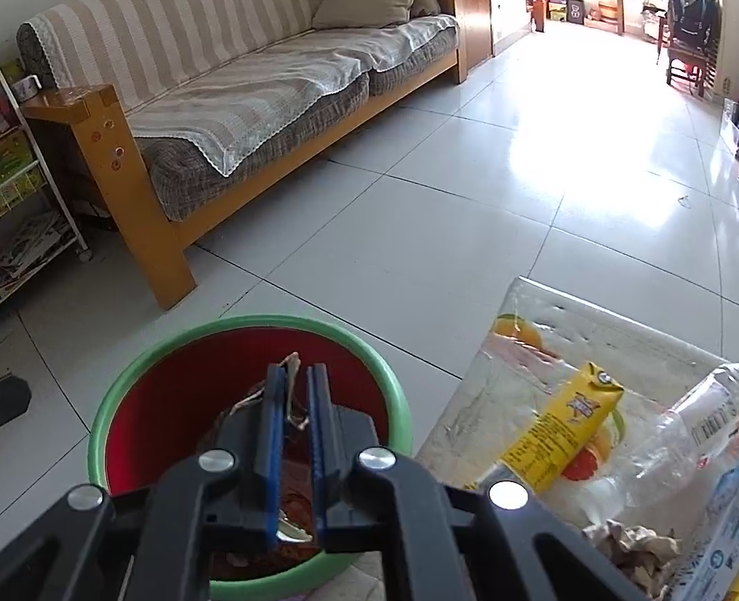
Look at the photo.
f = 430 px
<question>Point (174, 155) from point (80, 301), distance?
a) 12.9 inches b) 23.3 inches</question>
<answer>b) 23.3 inches</answer>
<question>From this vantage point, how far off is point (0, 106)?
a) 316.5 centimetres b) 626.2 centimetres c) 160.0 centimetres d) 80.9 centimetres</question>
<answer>d) 80.9 centimetres</answer>
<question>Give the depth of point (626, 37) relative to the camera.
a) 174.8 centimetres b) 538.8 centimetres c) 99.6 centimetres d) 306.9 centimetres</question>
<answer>d) 306.9 centimetres</answer>
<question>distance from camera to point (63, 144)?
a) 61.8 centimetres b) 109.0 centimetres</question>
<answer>b) 109.0 centimetres</answer>
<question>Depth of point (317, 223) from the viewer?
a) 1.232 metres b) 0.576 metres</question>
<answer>a) 1.232 metres</answer>
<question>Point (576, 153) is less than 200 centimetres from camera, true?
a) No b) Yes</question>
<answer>b) Yes</answer>
